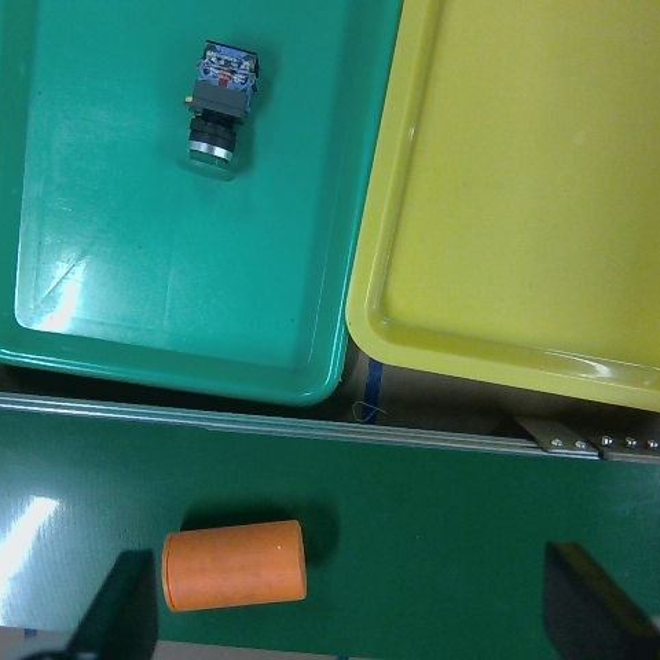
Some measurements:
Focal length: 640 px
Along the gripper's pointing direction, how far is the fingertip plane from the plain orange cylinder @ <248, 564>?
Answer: around 0.200 meters
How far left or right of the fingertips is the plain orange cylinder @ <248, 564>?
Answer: left by 0.043 meters
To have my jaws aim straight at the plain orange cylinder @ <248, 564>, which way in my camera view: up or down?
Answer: down
